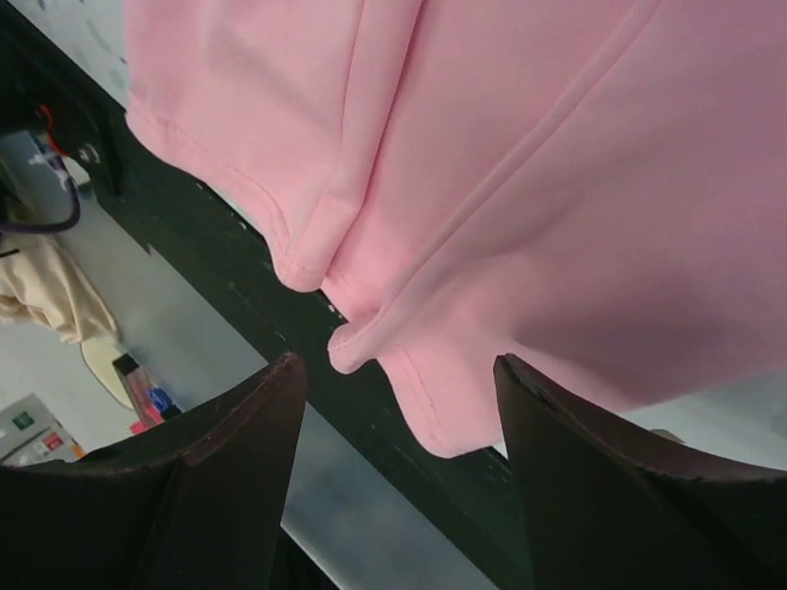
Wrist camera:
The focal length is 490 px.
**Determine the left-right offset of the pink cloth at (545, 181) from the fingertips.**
Right by 39 mm.

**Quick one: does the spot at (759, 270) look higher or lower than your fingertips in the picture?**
Higher.

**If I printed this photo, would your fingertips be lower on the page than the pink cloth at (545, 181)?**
Yes.

